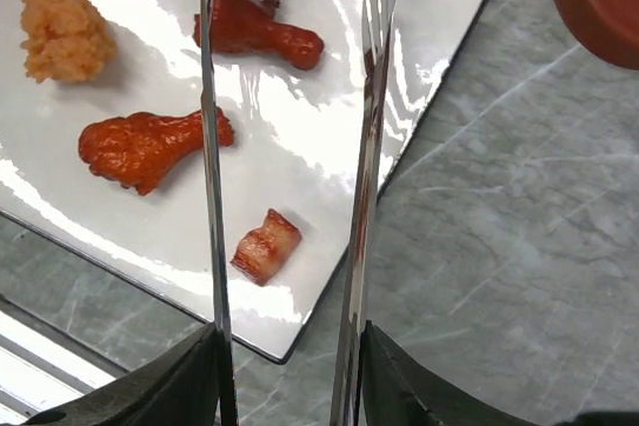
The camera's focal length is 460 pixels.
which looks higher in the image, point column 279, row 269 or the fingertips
point column 279, row 269

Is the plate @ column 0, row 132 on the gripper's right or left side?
left

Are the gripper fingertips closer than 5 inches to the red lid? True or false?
false

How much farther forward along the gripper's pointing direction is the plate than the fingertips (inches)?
4.8

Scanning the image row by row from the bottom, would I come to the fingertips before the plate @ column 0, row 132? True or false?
true

